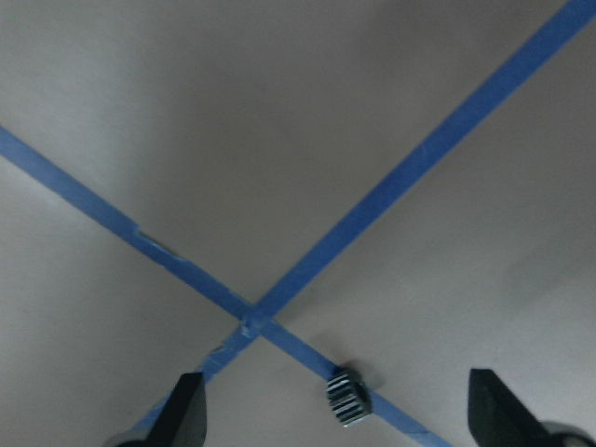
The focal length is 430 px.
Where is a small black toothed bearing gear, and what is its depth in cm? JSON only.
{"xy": [348, 396], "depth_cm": 18.8}
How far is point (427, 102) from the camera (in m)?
0.137
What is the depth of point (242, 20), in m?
0.127
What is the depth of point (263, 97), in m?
0.137
